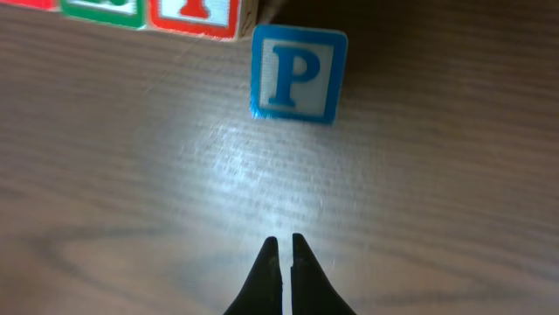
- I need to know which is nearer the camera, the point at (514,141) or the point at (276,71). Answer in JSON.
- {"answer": "point at (276,71)"}
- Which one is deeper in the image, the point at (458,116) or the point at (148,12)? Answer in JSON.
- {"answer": "point at (458,116)"}
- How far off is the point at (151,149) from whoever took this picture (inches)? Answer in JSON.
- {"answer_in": 5.7}
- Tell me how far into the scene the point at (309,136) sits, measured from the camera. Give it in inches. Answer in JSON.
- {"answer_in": 5.2}
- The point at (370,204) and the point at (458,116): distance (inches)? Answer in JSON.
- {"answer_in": 2.2}
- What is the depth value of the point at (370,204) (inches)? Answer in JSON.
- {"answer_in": 5.6}
